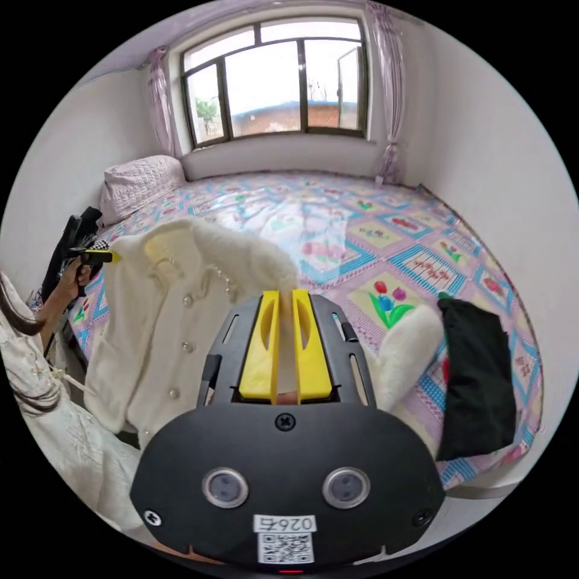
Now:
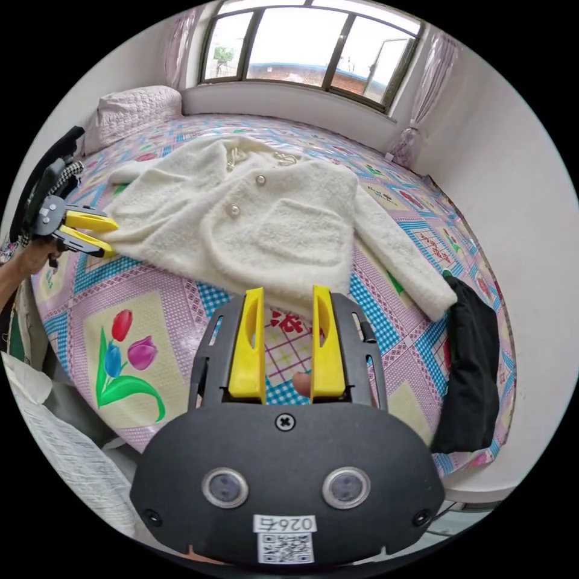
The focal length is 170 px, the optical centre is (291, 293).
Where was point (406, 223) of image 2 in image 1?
[399, 255]
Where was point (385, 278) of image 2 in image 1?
[377, 323]
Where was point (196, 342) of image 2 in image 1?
hidden
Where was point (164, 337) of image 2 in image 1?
hidden
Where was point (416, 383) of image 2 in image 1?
[412, 403]
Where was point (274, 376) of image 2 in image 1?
hidden
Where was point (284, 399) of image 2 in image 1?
hidden
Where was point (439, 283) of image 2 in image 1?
[428, 313]
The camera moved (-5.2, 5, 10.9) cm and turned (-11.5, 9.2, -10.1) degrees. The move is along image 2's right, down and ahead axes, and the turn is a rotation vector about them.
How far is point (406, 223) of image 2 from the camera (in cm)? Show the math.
Same point in image 1: (399, 255)
Lens distortion: too large to triangulate
Depth ≈ 48.0 cm
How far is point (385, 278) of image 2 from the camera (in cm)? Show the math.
Same point in image 1: (377, 323)
Lens distortion: too large to triangulate
Depth ≈ 31.9 cm
